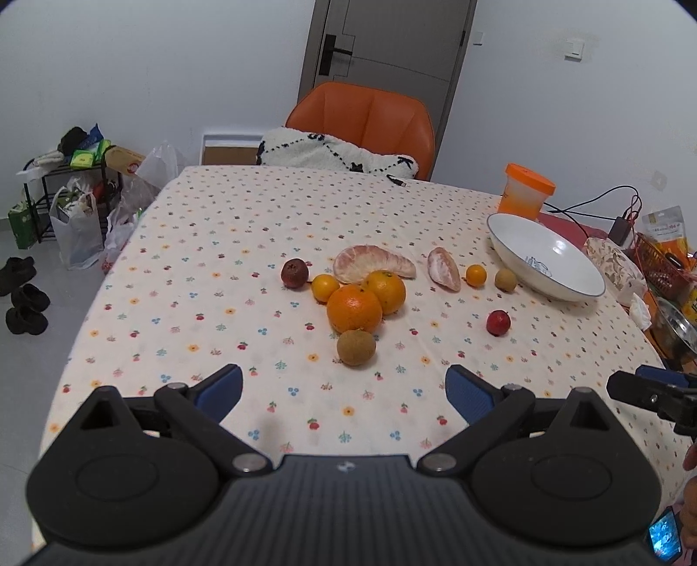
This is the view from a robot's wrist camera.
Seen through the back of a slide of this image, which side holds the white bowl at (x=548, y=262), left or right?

Left

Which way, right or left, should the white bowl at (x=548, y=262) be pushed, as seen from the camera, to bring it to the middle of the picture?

Left

